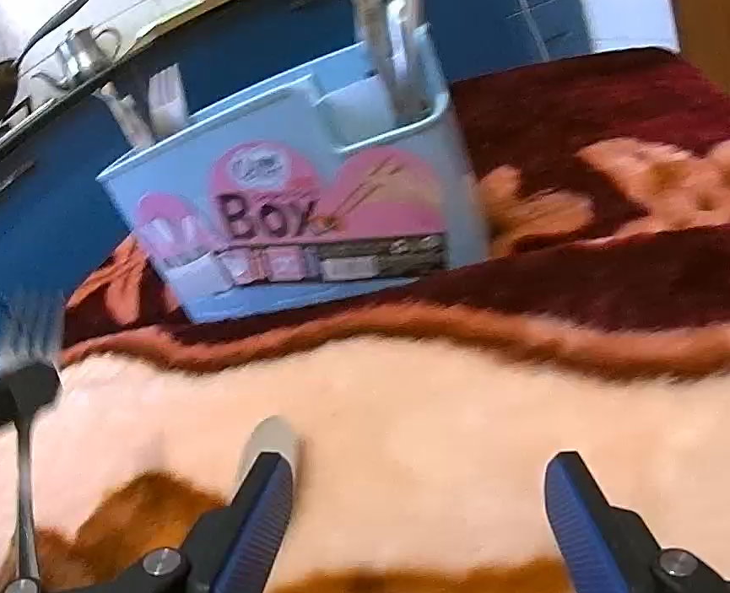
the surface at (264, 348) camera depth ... 251mm
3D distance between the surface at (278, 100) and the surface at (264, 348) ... 118mm
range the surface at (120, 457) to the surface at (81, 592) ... 180mm
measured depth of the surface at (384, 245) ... 243mm
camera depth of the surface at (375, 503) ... 159mm
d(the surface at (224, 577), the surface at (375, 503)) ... 90mm
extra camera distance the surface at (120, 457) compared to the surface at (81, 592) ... 162mm
